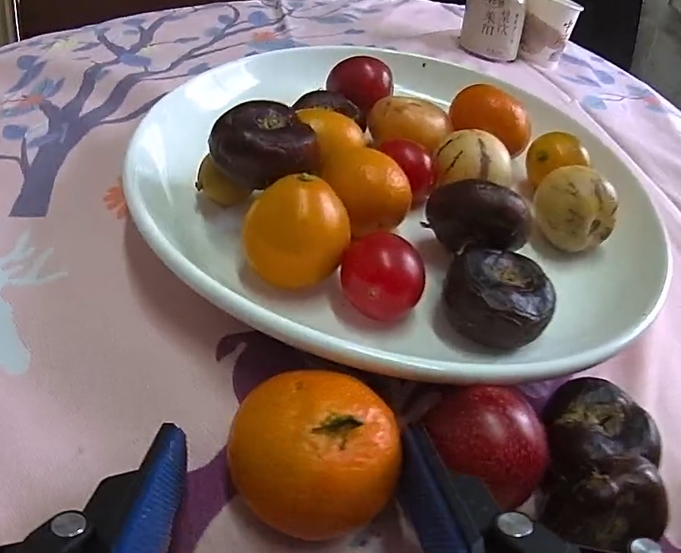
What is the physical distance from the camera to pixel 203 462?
0.127 meters

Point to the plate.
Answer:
(175, 213)

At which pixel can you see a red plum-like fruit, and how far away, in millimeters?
(489, 445), 107 millimeters

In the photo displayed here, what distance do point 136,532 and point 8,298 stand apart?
5.35 inches

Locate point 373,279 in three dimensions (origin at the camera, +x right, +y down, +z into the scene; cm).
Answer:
(1.0, 0.1, 14.9)

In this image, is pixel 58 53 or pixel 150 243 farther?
pixel 58 53

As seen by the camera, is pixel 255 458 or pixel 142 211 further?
pixel 142 211

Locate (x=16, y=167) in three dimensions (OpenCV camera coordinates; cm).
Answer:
(-19.5, -7.2, 23.3)

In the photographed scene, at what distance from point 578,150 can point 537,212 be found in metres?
0.050

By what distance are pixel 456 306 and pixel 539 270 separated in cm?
3.9

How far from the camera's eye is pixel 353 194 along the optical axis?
0.174 m

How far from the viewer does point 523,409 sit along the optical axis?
116mm

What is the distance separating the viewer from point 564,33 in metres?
0.427

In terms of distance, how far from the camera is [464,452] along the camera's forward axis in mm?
107

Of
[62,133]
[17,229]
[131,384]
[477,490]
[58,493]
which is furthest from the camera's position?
[62,133]

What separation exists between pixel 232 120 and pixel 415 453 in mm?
129

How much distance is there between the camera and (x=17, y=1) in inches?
29.74

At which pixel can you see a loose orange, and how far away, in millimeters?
(313, 453), 98 millimeters

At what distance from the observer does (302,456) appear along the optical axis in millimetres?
98

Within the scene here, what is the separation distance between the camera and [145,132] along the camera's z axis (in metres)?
0.193
